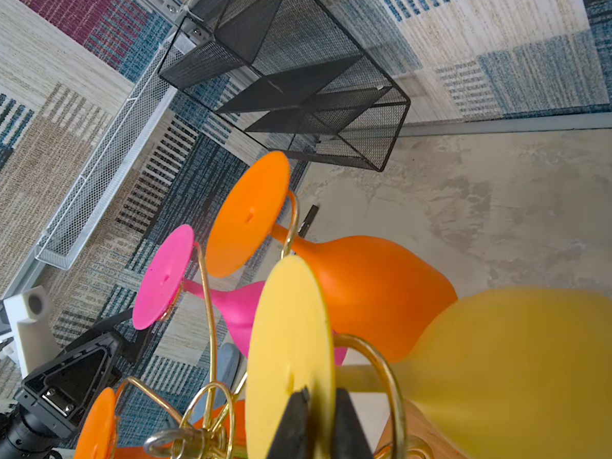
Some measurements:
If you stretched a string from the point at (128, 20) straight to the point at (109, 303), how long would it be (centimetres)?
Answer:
About 53.8 centimetres.
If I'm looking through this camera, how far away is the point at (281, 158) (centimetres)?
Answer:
Approximately 19.6 centimetres.
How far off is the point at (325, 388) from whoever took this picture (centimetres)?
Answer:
Approximately 8.6 centimetres.
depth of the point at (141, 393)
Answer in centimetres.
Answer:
Approximately 81.5 centimetres.
